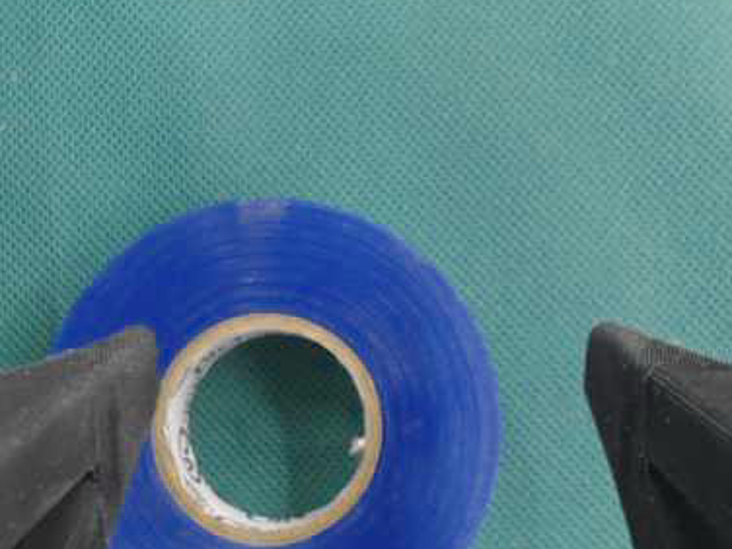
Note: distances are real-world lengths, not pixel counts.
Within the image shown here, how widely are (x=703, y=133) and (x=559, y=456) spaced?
61mm

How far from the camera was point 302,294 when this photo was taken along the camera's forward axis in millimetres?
198

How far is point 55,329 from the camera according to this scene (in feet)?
0.708

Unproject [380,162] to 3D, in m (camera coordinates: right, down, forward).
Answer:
(0.003, -0.020, 0.218)

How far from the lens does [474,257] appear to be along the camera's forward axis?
0.216 m

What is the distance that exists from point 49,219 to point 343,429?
6.4 cm

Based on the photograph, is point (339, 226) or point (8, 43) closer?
point (339, 226)

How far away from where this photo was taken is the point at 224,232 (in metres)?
0.199

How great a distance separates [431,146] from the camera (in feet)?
0.715

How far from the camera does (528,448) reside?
0.212 metres

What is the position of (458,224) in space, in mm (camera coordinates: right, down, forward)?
(16, -9, 216)

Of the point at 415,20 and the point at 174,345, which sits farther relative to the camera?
the point at 415,20

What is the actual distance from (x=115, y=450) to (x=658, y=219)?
0.367 ft

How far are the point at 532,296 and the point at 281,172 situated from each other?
1.92 inches

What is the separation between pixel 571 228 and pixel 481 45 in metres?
0.036

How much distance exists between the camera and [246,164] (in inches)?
8.60

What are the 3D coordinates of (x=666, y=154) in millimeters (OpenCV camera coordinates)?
(52, -21, 217)

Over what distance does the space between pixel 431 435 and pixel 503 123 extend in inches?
2.29

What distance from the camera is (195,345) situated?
0.652 feet

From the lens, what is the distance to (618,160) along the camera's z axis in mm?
217
